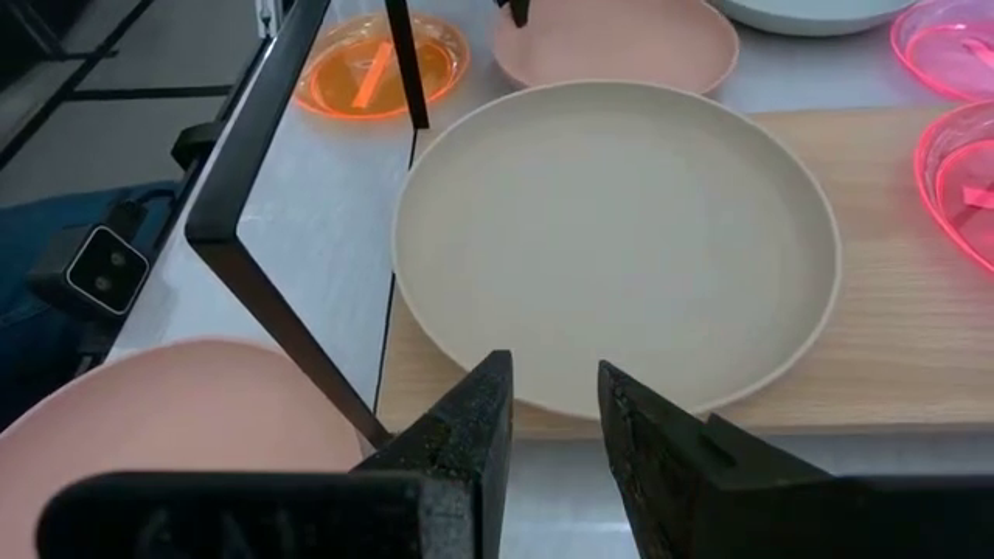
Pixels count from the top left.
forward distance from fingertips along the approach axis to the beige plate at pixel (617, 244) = 15.2 centimeters.
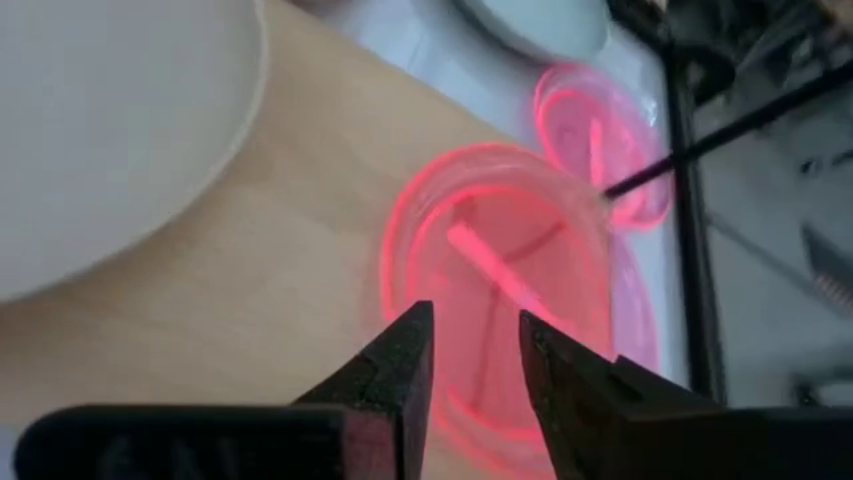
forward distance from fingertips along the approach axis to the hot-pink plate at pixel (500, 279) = 9.0 centimeters.
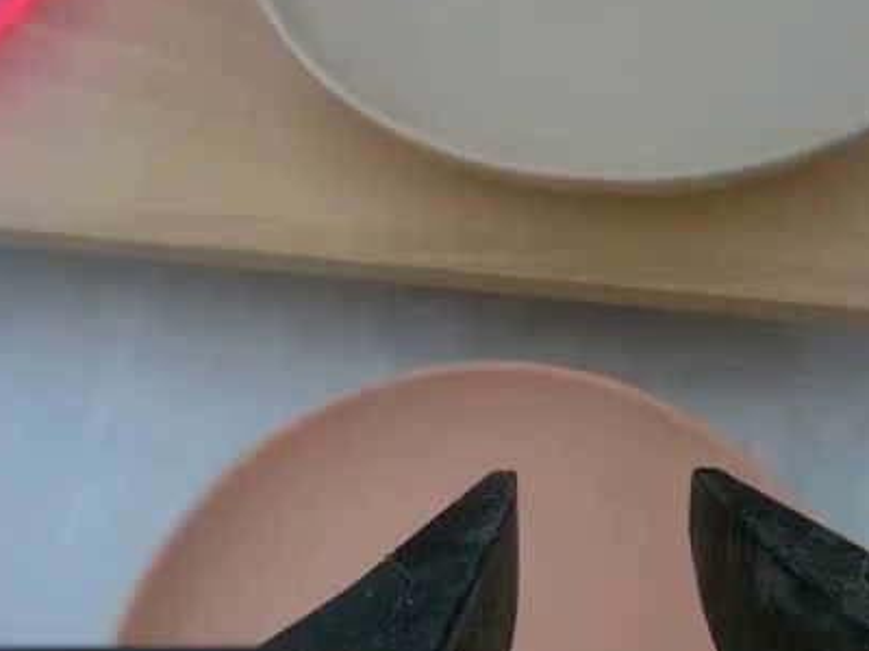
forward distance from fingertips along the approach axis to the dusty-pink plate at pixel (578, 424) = 8.8 centimeters.
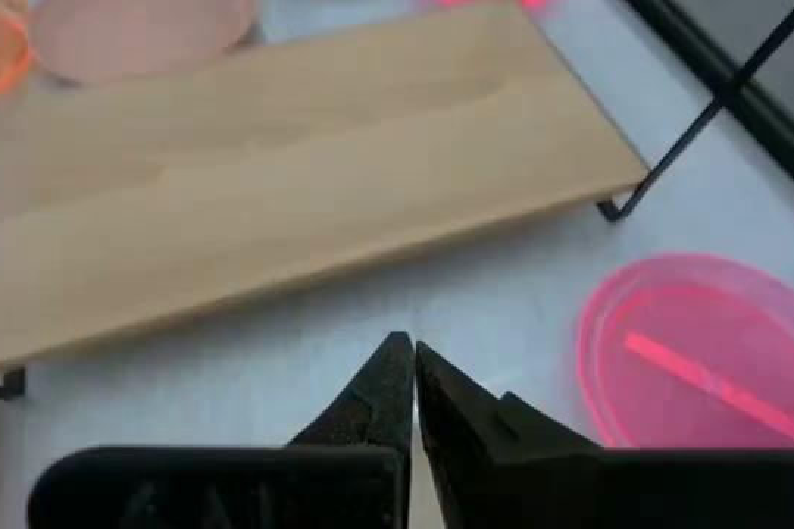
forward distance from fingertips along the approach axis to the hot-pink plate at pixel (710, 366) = 13.9 centimeters.
